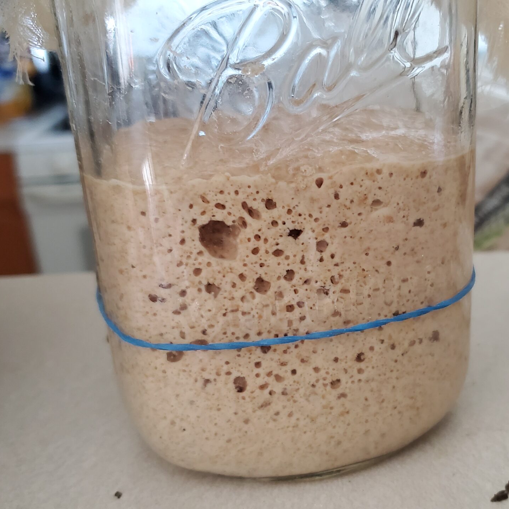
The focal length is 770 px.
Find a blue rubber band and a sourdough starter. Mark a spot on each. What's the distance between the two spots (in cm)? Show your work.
Blue rubber band: at (281, 340), depth ~ 17.5 cm
Sourdough starter: at (283, 282), depth ~ 17.3 cm
Gap across the image ~ 1.3 cm
Depth gap = 17.5 - 17.3 = 0.2 cm
Distance = sqrt(gap across the image**2 + depth gap**2) = sqrt(1.3**2 + 0.2**2) = 1.3 cm
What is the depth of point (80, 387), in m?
0.240
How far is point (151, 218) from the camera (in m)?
0.172
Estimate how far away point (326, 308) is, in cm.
17.7
